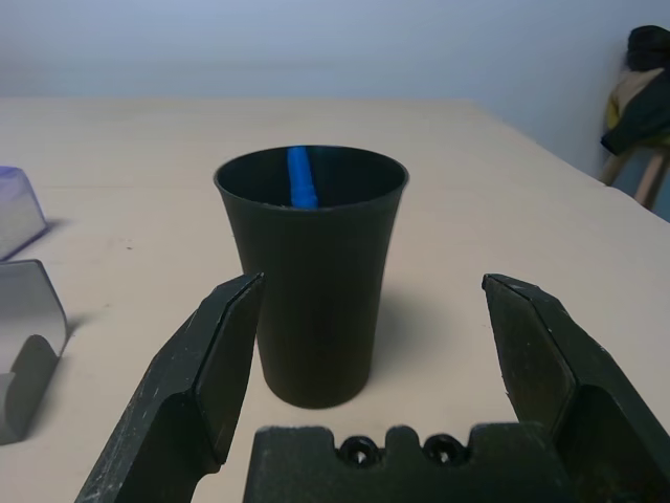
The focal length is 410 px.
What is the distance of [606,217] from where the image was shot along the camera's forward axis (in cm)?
42.0

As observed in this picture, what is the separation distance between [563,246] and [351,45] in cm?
109.9

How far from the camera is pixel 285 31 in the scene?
1.221 meters

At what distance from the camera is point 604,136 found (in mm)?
1208

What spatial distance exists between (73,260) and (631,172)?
5.890 feet

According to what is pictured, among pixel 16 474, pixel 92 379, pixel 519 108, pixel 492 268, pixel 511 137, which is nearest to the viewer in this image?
pixel 16 474

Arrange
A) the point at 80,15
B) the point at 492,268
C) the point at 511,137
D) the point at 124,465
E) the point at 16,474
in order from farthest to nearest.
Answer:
1. the point at 80,15
2. the point at 511,137
3. the point at 492,268
4. the point at 16,474
5. the point at 124,465

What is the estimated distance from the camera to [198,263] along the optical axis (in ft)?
1.106

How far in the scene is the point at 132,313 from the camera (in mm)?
280

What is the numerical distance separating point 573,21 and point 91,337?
1.565 meters

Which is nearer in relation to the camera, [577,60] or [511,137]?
[511,137]

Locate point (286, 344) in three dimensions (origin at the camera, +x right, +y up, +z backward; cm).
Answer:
(-2.1, -4.3, -19.2)

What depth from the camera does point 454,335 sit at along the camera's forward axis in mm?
262

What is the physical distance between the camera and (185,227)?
1.301ft

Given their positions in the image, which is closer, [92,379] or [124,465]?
[124,465]

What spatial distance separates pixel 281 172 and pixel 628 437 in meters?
0.177

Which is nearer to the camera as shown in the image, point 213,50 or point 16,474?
point 16,474

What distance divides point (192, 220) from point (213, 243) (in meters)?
0.057

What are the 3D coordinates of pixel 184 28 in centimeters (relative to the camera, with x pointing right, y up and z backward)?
(-43.4, 66.1, -120.1)

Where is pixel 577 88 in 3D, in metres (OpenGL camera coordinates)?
(0.835, 0.557, -1.382)

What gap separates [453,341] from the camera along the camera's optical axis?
0.846ft

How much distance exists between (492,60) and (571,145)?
0.456 m

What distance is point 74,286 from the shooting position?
1.008ft
